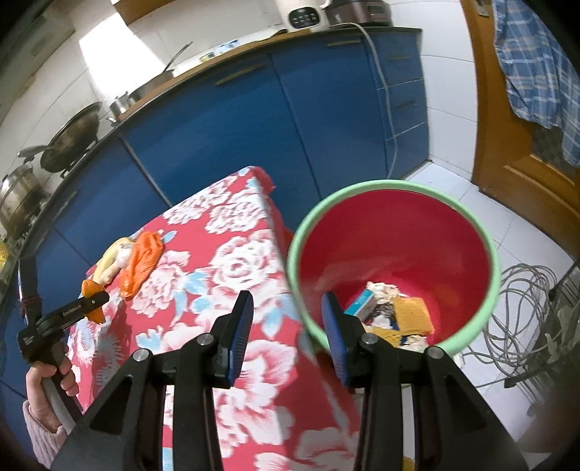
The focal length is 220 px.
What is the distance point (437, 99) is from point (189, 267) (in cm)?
122.9

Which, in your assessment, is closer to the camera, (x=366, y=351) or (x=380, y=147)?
(x=366, y=351)

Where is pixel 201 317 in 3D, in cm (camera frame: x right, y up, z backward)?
(-9.7, -8.6, -22.2)

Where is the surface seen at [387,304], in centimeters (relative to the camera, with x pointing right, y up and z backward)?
(18.7, -12.1, -37.8)

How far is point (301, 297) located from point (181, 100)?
564 mm

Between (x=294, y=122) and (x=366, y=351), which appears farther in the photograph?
(x=294, y=122)

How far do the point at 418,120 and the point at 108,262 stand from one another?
1319mm

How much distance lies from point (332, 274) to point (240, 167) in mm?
452

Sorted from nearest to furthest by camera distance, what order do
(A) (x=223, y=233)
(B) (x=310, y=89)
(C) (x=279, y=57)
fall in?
(A) (x=223, y=233), (C) (x=279, y=57), (B) (x=310, y=89)

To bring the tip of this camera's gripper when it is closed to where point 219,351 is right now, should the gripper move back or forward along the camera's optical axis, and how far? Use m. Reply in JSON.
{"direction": "back", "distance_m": 0.057}

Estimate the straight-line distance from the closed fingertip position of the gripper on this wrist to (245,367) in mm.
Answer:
93

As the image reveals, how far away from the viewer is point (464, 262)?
0.744 ft

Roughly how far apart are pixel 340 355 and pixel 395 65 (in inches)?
40.96

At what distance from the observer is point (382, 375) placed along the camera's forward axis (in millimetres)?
57

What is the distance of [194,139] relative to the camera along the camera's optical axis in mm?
531

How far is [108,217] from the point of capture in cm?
50.9

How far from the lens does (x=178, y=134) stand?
19.73 inches

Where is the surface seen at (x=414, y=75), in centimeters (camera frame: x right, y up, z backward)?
(58.3, 76.0, -68.9)

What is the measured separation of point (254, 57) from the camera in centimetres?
45.7

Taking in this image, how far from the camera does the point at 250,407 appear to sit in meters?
0.14

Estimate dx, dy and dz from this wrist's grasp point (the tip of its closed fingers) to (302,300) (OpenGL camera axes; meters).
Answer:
(0.014, -0.026, -0.095)

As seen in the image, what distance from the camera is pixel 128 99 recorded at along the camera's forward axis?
1.988 ft

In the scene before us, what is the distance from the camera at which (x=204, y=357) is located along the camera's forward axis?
0.07 m

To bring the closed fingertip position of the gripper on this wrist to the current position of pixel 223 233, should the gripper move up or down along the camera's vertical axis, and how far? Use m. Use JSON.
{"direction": "up", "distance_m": 0.046}

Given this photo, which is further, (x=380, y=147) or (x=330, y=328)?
(x=380, y=147)

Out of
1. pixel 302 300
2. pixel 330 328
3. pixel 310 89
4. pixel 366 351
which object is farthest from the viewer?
pixel 310 89

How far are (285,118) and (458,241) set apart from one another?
1.903 ft
